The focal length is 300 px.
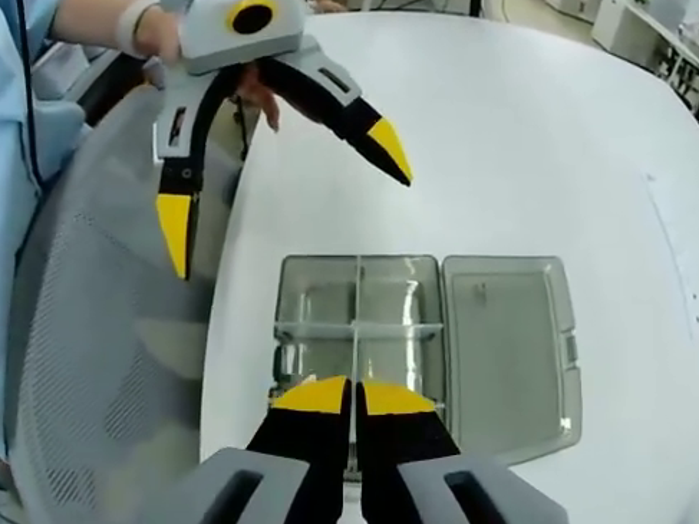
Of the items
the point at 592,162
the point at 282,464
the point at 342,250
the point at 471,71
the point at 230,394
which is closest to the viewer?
the point at 282,464

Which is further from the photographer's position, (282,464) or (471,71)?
(471,71)

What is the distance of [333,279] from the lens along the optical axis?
0.859ft

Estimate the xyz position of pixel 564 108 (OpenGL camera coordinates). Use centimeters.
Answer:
(33.9, 23.6, -34.2)

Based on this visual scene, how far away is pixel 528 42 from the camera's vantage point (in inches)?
17.25

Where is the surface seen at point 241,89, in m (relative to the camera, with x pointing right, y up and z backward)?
(-0.085, 0.133, -0.198)

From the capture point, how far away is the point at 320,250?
0.898 ft

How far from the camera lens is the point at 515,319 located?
208 millimetres

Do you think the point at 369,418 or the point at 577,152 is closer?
the point at 369,418

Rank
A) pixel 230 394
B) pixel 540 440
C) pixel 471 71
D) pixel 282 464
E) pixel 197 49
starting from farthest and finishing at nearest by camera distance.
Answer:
pixel 471 71 → pixel 230 394 → pixel 540 440 → pixel 197 49 → pixel 282 464

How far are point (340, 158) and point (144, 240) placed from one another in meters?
0.22

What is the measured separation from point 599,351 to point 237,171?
43.2cm

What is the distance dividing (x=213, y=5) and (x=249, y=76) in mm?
98

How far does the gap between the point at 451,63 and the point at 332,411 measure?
1.654 feet

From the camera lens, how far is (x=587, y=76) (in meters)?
0.39

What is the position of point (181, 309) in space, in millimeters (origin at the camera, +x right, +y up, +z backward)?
(-167, -49, -268)

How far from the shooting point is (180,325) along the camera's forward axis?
265mm

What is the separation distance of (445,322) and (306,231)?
0.500 feet

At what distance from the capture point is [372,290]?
0.25 m

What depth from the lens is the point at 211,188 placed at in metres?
0.30

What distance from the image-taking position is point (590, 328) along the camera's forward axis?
0.22m

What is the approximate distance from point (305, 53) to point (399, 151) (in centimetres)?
9.4
